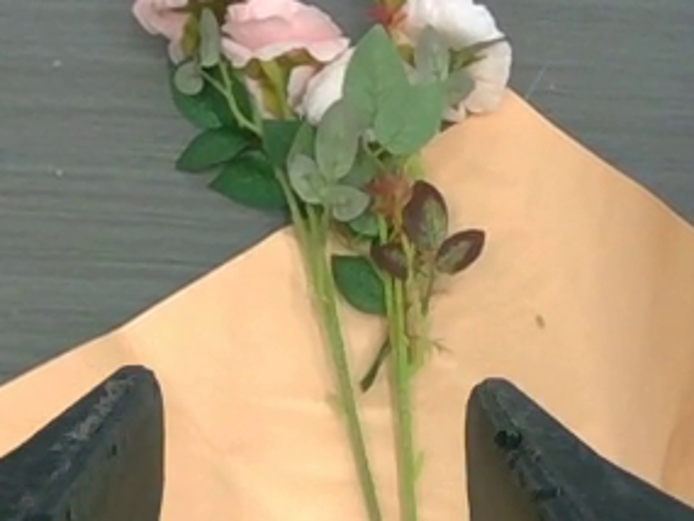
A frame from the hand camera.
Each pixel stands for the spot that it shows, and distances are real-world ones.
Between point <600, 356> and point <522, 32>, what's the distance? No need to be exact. 8 inches.
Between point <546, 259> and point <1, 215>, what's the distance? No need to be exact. 11 inches.
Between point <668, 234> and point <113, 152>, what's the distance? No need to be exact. 11 inches.
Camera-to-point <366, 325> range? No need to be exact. 21 inches.
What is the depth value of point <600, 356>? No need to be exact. 21 inches.
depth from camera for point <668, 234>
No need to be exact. 21 inches.
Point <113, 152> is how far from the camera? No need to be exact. 22 inches.
